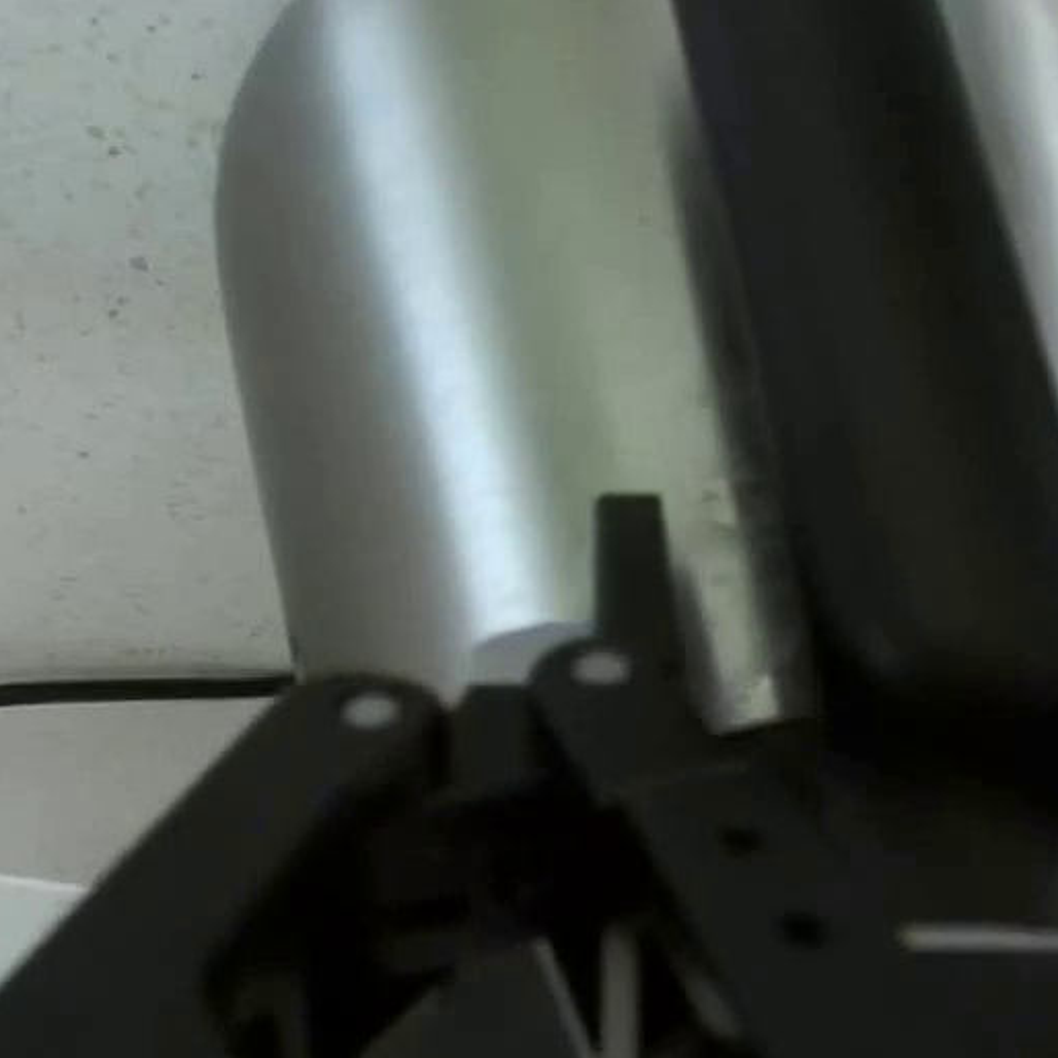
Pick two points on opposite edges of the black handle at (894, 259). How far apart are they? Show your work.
Real size: about 3.0 cm
Edges: (739, 302), (1006, 230)
Size in the image = sqrt((1006 - 739)^2 + (302 - 230)^2) = 277 px
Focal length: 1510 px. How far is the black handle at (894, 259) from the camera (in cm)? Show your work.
Distance from the camera = focal length * real size / size in the image = 1510 * 3.0 / 277 = 16.4 cm
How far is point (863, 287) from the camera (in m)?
0.158
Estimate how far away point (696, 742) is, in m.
0.111
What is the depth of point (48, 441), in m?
0.356
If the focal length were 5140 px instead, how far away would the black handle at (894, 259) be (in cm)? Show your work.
Distance from the camera = focal length * real size / size in the image = 5140 * 3.0 / 277 = 55.7 cm
